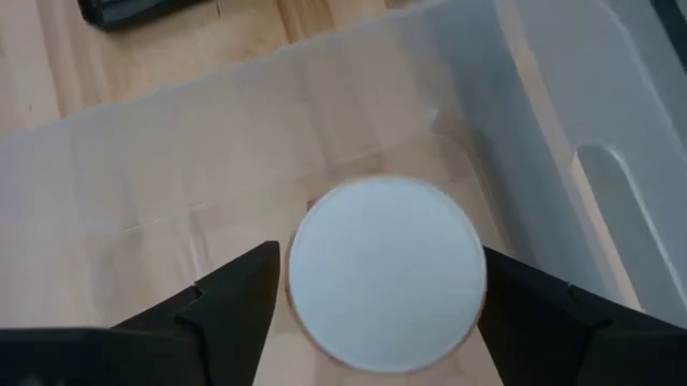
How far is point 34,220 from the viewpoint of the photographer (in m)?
0.158

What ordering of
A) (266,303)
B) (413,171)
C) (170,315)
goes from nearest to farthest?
(170,315) < (266,303) < (413,171)

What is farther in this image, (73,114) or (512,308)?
(73,114)

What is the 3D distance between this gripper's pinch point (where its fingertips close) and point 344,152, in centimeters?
6.1

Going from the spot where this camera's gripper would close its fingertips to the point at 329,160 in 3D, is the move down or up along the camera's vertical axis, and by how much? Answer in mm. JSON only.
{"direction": "up", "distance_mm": 34}

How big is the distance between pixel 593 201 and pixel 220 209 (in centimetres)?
16.3

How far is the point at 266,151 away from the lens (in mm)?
157

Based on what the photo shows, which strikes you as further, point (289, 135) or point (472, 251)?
point (289, 135)

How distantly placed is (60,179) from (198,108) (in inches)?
2.84

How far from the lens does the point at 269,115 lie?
160 millimetres

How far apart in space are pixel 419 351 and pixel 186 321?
0.047 meters

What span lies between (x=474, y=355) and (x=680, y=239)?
0.102m

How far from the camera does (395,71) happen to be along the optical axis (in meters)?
0.160

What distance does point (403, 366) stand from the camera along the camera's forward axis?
2.92 inches

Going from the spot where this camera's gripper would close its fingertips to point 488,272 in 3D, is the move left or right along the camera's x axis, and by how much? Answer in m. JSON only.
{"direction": "right", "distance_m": 0.026}

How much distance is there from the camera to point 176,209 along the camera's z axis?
15.6cm

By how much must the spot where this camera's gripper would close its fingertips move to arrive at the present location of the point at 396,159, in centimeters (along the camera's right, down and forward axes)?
(1.3, -3.5, 4.5)

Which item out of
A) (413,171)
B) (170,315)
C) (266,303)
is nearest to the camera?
(170,315)

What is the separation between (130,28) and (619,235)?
244 millimetres

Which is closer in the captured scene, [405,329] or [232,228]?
[405,329]

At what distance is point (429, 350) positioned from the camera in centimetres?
7.4

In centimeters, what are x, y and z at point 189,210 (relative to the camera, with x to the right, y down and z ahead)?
(-6.9, 0.7, 15.5)

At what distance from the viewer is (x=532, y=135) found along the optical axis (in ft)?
0.489

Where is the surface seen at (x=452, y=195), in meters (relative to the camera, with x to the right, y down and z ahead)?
(0.047, 0.000, 0.150)

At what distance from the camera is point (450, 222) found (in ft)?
0.258

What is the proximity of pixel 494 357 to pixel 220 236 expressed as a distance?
116mm

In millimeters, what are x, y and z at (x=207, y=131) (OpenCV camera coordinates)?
(-63, -30, 160)
